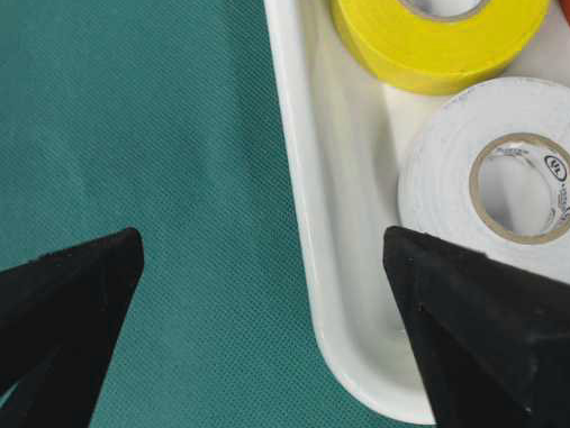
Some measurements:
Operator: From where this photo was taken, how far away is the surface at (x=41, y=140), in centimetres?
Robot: Roughly 25.7 centimetres
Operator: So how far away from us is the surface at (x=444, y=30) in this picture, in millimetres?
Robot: Roughly 246 millimetres
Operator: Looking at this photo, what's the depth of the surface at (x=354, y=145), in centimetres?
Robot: Roughly 25.6 centimetres
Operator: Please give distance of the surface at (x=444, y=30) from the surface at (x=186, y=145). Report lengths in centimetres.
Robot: Roughly 9.6 centimetres
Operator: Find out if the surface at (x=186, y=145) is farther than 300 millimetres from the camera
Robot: No
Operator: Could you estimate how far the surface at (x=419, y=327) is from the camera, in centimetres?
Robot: Roughly 13.4 centimetres
